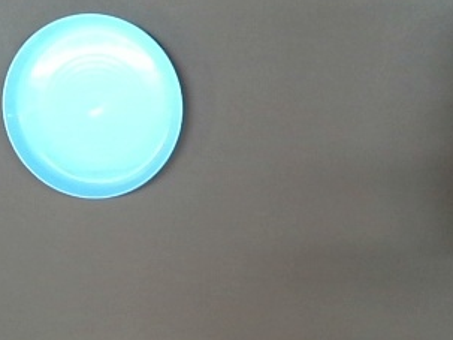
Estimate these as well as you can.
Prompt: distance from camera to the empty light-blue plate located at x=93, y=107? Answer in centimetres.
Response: Approximately 60.2 centimetres.

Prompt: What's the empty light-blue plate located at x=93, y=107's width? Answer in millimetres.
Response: I'd put it at 186 millimetres.

